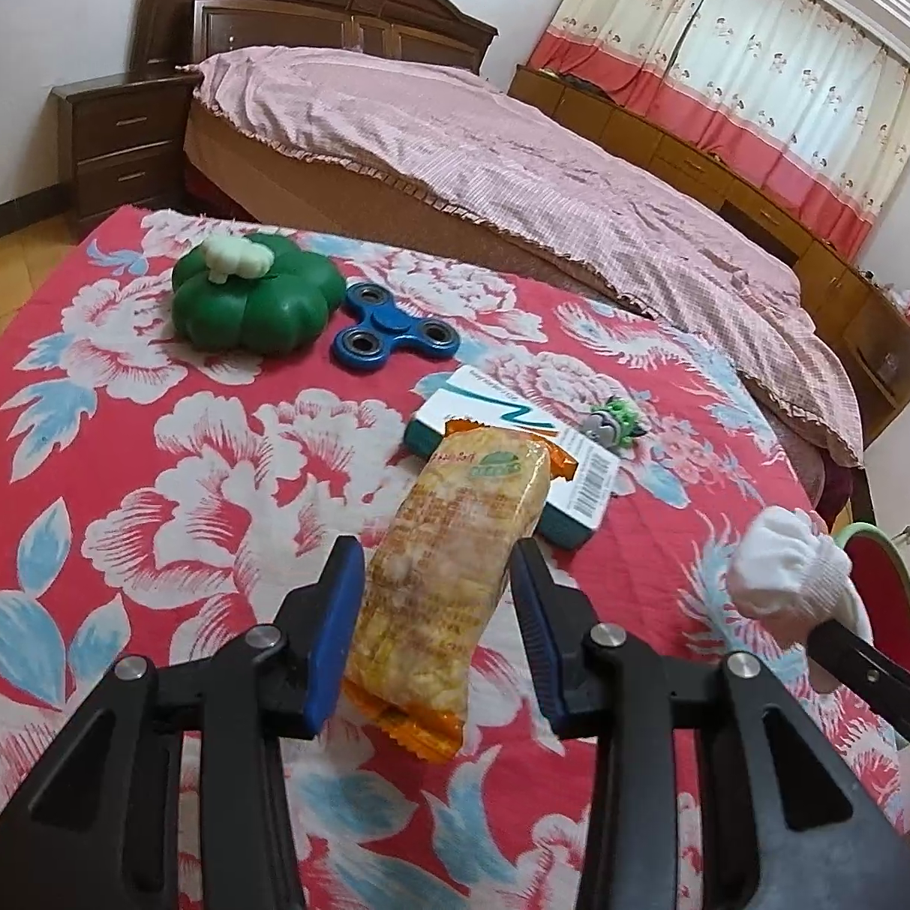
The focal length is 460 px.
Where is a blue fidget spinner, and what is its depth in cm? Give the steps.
Position in the image: (366, 346)
Opposite edges: (358, 324), (455, 351)
Apparent size = sqrt((455 - 358)**2 + (351 - 324)**2) = 101 px
Real size ~ 5.4 cm
Distance = focal length * real size / apparent size = 460 * 5.4 / 101 = 24.6 cm
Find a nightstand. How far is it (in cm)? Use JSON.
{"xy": [120, 139], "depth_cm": 90.5}
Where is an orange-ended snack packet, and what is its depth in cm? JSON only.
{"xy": [437, 572], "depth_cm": 11.3}
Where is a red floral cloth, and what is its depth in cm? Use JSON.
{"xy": [112, 491], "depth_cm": 13.8}
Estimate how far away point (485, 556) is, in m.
0.114
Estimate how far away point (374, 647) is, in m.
0.107
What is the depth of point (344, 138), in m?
0.816
